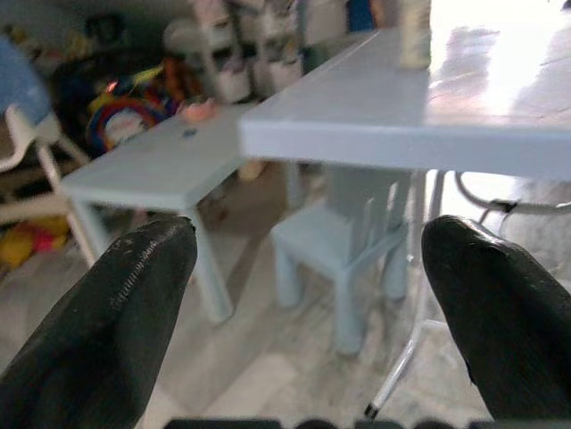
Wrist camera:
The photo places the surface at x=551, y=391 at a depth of 0.059 m.
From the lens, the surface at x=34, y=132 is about 1.161 m away.
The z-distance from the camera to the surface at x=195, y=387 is 0.919 m.
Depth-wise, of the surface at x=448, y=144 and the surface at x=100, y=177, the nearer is the surface at x=448, y=144.
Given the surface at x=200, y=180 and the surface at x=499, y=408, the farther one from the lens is the surface at x=200, y=180.
